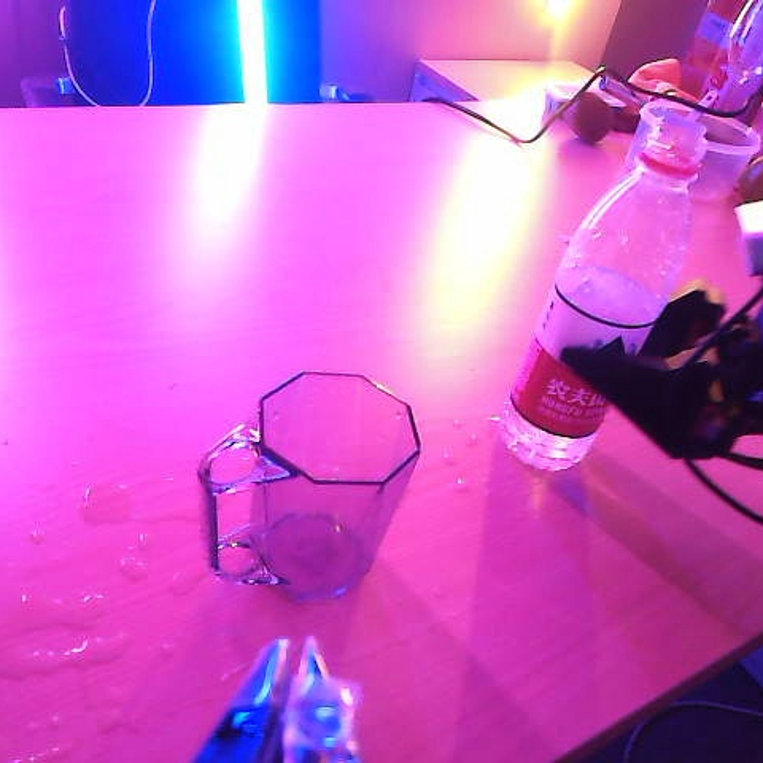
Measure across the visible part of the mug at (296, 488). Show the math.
True span ≈ 12.2 cm
Endpoints: (255, 583), (347, 373)
Span in pixels = √((347 - 255)² + (583 - 373)²) = 229 px
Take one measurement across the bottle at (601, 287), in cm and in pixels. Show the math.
True span ≈ 6.4 cm
Endpoints: (558, 269), (661, 312)
Span in pixels = √((661 - 558)² + (312 - 269)²) = 112 px
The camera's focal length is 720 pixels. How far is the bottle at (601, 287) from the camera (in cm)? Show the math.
Depth = focal length × true span / span in pixels = 720 × 6.4 / 112 = 41.1 cm
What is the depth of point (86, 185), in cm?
70.3
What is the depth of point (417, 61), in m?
1.851
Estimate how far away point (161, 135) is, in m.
0.820
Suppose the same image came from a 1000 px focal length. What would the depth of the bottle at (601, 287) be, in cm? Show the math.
Depth = focal length × true span / span in pixels = 1000 × 6.4 / 112 = 57.1 cm
